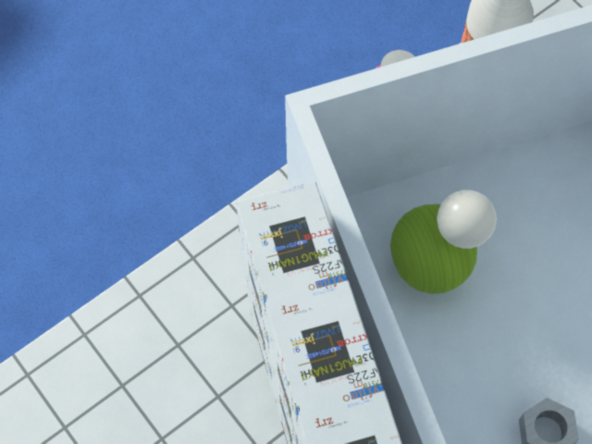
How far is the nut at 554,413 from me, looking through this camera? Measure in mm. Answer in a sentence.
The camera sees the nut at 554,413 at a depth of 814 mm.
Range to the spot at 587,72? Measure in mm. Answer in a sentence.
In camera coordinates, the spot at 587,72 has a depth of 852 mm.
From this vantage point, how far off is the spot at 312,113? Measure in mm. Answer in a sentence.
The range from the camera to the spot at 312,113 is 749 mm.
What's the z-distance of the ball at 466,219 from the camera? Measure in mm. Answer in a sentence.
The distance between the lens and the ball at 466,219 is 778 mm.
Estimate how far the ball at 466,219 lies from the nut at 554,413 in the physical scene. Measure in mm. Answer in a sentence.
The segment joining the nut at 554,413 and the ball at 466,219 has a length of 167 mm.
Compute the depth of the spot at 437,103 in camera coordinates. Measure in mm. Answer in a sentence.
Relative to the camera, the spot at 437,103 sits at a depth of 812 mm.
